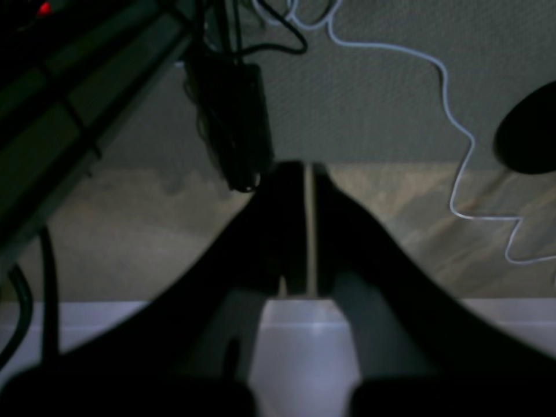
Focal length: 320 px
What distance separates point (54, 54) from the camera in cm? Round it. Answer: 20 centimetres
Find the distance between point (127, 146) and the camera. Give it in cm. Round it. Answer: 74 centimetres
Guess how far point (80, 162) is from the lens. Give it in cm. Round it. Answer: 20 centimetres
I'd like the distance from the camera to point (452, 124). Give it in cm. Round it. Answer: 66 centimetres
